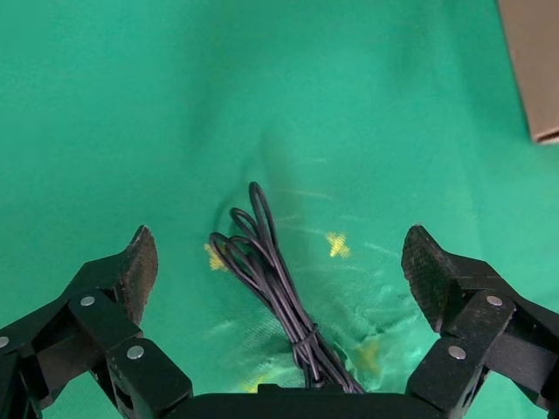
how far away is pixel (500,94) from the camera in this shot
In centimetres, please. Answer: 25.7 cm
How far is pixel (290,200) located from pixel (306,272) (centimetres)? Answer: 3.8 cm
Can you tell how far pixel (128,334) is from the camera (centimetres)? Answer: 8.5 cm
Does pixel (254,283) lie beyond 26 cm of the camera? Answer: no
